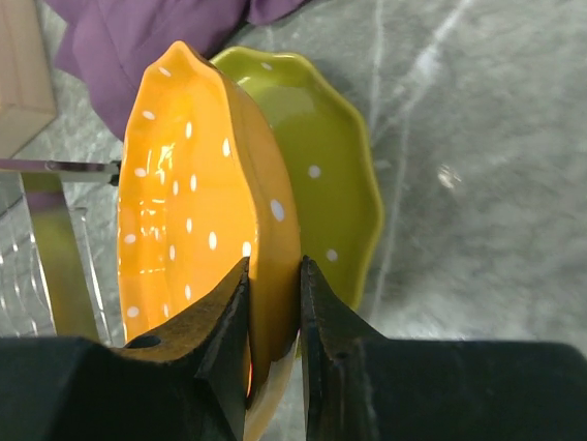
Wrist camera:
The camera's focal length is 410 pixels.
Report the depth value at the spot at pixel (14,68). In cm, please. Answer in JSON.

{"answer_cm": 39.2}

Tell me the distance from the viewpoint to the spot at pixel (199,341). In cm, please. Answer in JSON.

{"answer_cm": 7.5}

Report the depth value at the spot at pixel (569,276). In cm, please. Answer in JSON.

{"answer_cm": 17.9}

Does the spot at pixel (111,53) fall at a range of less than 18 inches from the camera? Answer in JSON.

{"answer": true}

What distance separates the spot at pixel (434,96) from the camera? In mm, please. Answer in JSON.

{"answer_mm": 206}

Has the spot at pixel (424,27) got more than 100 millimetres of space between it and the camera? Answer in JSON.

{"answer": true}

